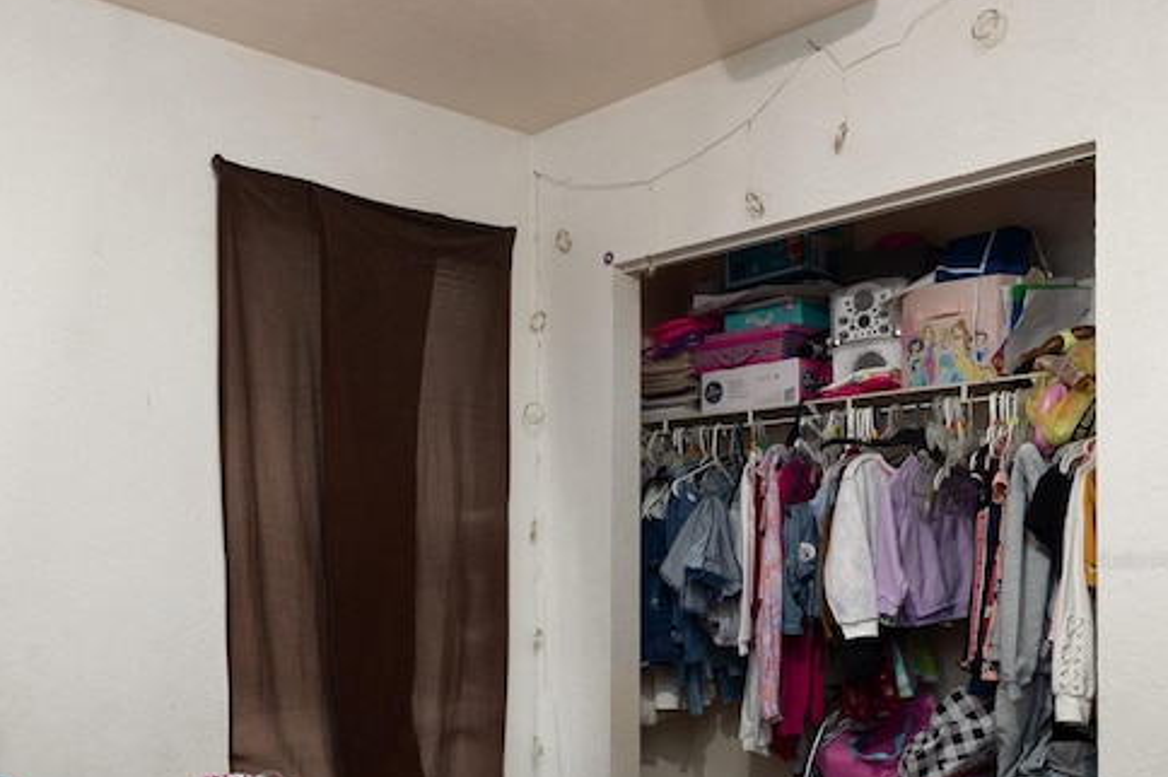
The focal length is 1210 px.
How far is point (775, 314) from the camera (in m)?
3.881
